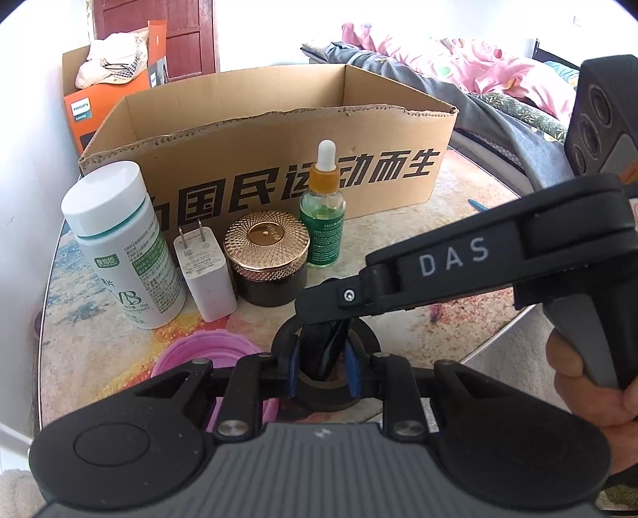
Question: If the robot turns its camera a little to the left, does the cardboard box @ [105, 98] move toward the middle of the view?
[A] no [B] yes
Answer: B

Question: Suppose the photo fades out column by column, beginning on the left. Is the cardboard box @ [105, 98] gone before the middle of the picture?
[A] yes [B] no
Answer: A

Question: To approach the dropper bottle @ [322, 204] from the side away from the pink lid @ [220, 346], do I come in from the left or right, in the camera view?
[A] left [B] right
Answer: B

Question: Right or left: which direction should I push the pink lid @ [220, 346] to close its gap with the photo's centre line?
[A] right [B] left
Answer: A

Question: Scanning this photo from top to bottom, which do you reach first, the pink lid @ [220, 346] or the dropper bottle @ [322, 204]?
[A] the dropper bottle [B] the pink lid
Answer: A

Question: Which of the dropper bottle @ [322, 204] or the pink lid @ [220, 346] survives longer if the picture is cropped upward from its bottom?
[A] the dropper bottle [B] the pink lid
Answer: A

